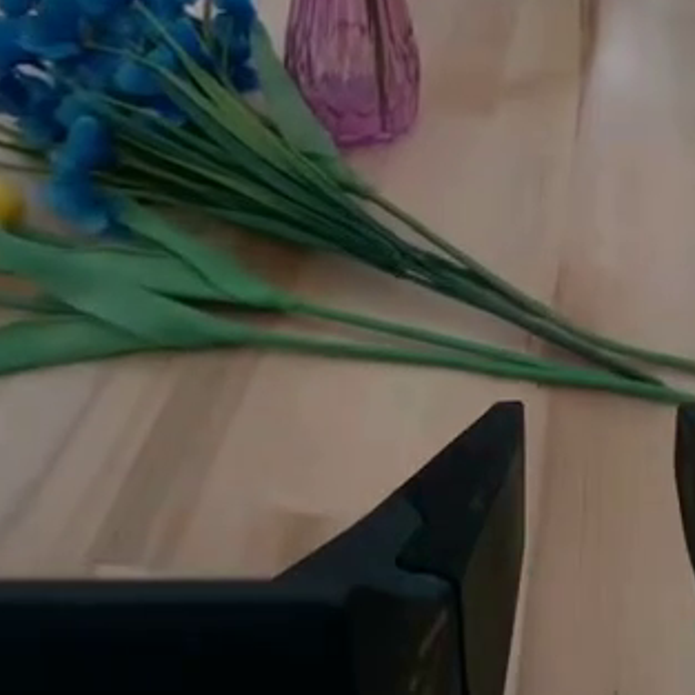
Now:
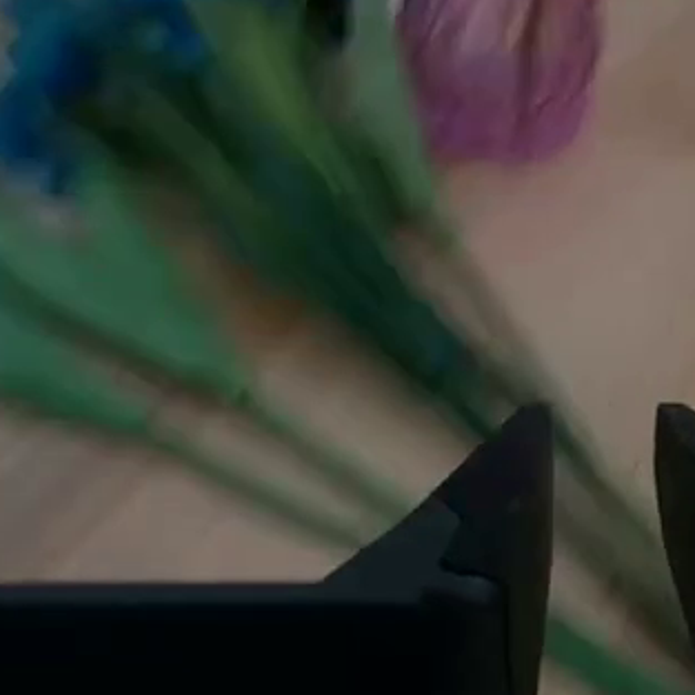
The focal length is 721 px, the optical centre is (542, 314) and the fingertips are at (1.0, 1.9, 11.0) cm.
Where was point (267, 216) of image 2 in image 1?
[268, 203]
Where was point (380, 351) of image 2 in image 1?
[367, 263]
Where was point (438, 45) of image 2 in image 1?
[317, 81]
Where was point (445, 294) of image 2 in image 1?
[391, 225]
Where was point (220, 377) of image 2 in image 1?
[280, 302]
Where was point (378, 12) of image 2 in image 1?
[275, 67]
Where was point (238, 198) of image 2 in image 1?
[247, 198]
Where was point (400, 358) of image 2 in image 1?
[382, 265]
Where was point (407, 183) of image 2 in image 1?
[336, 166]
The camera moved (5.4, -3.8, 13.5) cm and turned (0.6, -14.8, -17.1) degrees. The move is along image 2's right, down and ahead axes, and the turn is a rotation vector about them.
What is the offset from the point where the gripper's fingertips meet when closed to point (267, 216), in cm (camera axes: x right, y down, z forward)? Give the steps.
In image 1: (268, 203)
Lens distortion: small
With the camera's turn undone = (268, 203) rotated by (-0.6, 14.8, 17.1) degrees = (504, 172)
Shift in x = 504 - 267 = 237 px
Pixels from centre = 504 - 542 = -38 px
Depth = (focal length · move right - pixels from centre · move ahead) / shift = (721 · 5.4 - (-38) · 13.5) / 237 = (3893.4 - (-513)) / 237 = 4406.4 / 237 = 18.6 cm
Right of the camera = (x - centre x) · depth / focal length = (267 - 542) · 18.6 / 721 = -7.1 cm
Down from the camera = (y - centre y) · depth / focal length = (216 - 314) · 18.6 / 721 = -2.5 cm
Offset = (right, down, depth) - fingertips = (-7.1, -2.5, 18.6) - (1.0, 1.9, 11.0) = (-8.1, -4.4, 7.6) cm
Between the fingers? no
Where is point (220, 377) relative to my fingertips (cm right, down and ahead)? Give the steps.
In image 1: (280, 302)
Lens distortion: small
With the camera's turn undone = (280, 302) rotated by (-0.6, 14.8, 17.1) degrees = (487, 264)
Shift in x = 487 - 220 = 267 px
Pixels from centre = 487 - 542 = -55 px
Depth = (focal length · move right - pixels from centre · move ahead) / shift = (721 · 5.4 - (-55) · 13.5) / 267 = (3893.4 - (-742.5)) / 267 = 4635.9 / 267 = 17.4 cm
Right of the camera = (x - centre x) · depth / focal length = (220 - 542) · 17.4 / 721 = -7.8 cm
Down from the camera = (y - centre y) · depth / focal length = (377 - 314) · 17.4 / 721 = 1.5 cm
Offset = (right, down, depth) - fingertips = (-7.8, 1.5, 17.4) - (1.0, 1.9, 11.0) = (-8.8, -0.4, 6.4) cm
Between the fingers? no
